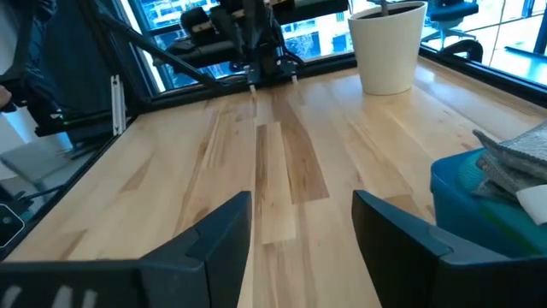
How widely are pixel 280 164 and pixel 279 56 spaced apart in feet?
1.331

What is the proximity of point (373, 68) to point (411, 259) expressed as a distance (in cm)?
49.7

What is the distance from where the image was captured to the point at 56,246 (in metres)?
0.338

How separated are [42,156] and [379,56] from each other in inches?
29.03

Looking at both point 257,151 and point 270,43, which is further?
point 270,43

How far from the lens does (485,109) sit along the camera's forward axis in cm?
41.2

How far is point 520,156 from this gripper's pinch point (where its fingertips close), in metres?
0.142

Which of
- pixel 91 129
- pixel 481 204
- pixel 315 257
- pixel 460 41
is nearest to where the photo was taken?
pixel 481 204

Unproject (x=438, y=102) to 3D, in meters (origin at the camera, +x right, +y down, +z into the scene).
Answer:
(0.269, -0.088, 0.457)

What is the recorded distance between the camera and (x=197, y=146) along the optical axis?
499 mm

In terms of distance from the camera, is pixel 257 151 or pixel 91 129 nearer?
pixel 257 151

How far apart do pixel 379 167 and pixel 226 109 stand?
0.395m

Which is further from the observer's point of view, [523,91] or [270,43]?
[270,43]

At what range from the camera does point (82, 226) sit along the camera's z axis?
36.4cm

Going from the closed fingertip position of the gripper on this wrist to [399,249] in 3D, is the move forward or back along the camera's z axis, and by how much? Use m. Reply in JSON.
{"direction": "back", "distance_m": 0.037}

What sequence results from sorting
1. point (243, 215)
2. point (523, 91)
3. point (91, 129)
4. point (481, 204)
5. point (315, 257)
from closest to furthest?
1. point (243, 215)
2. point (481, 204)
3. point (315, 257)
4. point (523, 91)
5. point (91, 129)

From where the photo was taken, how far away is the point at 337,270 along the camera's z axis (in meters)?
0.239

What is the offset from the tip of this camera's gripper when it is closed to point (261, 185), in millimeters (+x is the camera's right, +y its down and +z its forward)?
(-31, 21, 255)

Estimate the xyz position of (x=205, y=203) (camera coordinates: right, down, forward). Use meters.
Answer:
(-0.092, 0.062, 0.355)

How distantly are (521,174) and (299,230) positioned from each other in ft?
0.608

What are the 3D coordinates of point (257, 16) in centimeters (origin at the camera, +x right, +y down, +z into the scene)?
(-3.2, -23.1, 46.1)

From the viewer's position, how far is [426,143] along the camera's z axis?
0.370 metres

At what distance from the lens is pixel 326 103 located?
0.542 meters

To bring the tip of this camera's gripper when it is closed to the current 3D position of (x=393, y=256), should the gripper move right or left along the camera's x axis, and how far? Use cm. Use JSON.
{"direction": "right", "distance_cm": 2.1}

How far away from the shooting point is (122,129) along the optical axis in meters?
0.648

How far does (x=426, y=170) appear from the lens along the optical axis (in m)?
0.324

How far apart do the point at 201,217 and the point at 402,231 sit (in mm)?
295
